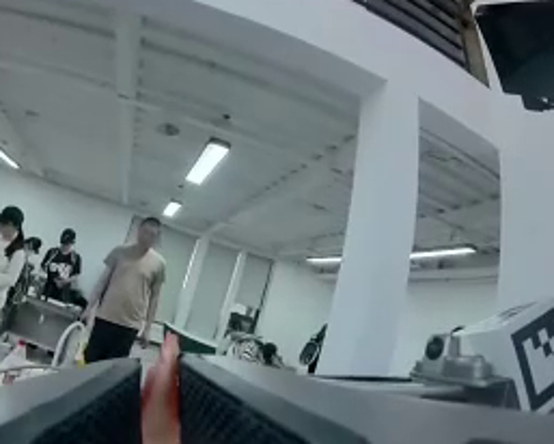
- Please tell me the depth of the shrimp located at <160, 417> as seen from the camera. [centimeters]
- 9.7 cm
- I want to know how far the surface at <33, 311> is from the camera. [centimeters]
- 283.5 cm
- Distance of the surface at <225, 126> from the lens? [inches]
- 110.2 in
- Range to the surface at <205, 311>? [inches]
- 190.0 in
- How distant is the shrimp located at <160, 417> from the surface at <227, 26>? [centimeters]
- 169.4 cm
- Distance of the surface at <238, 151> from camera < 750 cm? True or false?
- true
